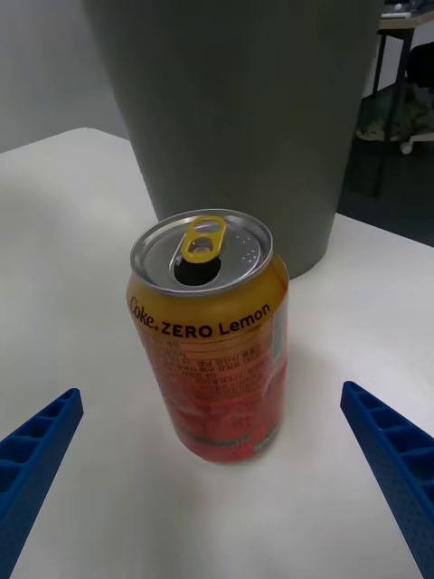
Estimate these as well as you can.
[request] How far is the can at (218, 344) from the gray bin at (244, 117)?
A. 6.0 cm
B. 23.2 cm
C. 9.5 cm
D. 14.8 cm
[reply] D
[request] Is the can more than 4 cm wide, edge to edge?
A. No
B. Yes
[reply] B
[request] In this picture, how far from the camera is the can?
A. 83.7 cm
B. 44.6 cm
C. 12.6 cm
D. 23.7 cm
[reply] C
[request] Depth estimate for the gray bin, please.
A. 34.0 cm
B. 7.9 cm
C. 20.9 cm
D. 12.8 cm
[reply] C
